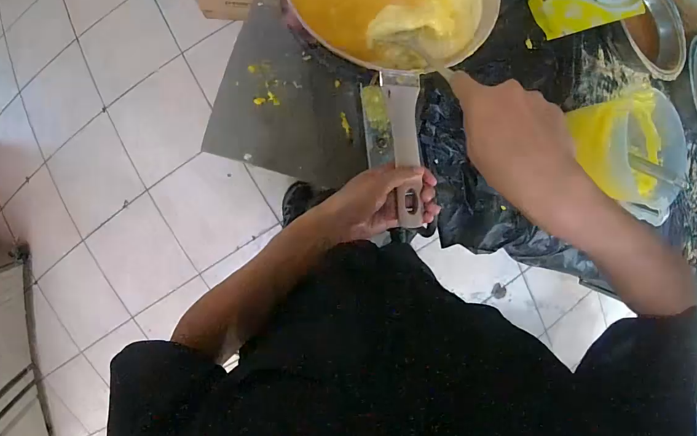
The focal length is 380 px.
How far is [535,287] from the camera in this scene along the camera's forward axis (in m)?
1.634

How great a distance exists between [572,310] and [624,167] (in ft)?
4.628

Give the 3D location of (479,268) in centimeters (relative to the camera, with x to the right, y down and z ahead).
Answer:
(56.8, 22.2, 157.3)

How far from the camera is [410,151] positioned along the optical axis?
17.68 inches

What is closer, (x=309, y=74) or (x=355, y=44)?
(x=355, y=44)

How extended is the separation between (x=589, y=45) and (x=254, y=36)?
73.1 centimetres

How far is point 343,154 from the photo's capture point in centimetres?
65.0

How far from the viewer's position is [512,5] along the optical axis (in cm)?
64.5

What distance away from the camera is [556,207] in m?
0.243

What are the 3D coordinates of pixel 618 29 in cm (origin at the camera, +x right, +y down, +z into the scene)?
(66.4, -45.7, 66.5)

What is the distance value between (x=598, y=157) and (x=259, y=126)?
58.7 cm

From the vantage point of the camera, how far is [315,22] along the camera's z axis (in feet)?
1.391

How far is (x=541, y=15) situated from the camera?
0.625 meters

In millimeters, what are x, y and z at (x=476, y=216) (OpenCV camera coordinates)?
(229, -2, 652)

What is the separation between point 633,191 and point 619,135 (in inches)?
3.83

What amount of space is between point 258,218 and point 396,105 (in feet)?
3.454

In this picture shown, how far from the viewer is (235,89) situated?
1.980 feet

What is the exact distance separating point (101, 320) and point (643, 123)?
1.938m

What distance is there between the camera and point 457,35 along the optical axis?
445 millimetres

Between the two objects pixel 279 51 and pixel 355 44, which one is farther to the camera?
pixel 279 51
